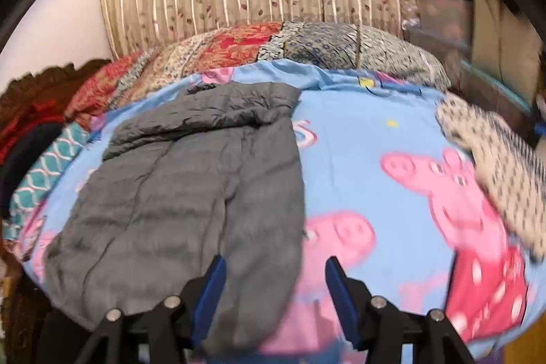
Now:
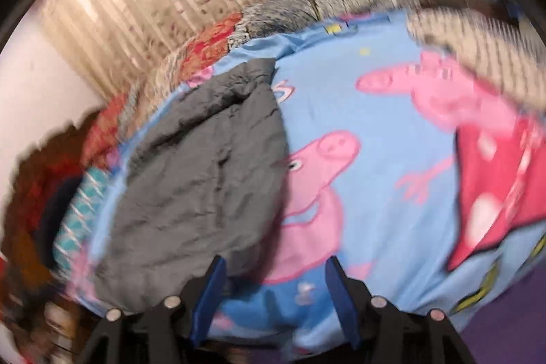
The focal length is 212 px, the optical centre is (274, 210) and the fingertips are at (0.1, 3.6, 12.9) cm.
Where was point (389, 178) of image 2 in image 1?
[393, 280]
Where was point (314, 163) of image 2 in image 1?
[328, 241]
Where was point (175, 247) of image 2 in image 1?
[152, 280]
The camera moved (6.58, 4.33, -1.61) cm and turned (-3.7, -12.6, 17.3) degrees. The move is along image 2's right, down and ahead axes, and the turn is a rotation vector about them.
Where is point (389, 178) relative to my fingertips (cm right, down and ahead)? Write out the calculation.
Same point in image 1: (393, 280)
Lens distortion: too large to triangulate
Depth: about 16.3 cm
Right of the camera: about 9.9 cm
Down from the camera: about -2.8 cm
Offset = (right, down, depth) - fingertips = (9.9, -2.8, 16.3) - (0.1, 3.6, 12.9) = (9.8, -6.4, 3.4) cm
Between the fingers? no
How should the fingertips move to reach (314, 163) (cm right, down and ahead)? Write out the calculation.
Same point in image 1: (328, 241)
Lens distortion: small
Without the rotation = (328, 241) rotated by (3.7, 12.6, -17.3) degrees = (386, 203)
Disparity in x = 386 - 314 = 72 px
Pixels from centre = 386 - 274 = 112 px
Depth = (focal length * move right - pixels from centre * move ahead) / disparity = (212 * 6.58 - 112 * (-1.61)) / 72 = (1394.96 - (-180.32)) / 72 = 1575.28 / 72 = 21.9 cm
Right of the camera: about 4.1 cm
Down from the camera: about -5.0 cm
Offset = (right, down, depth) - fingertips = (4.1, -5.0, 21.9) - (0.1, 3.6, 12.9) = (4.0, -8.6, 9.0) cm
Between the fingers? no
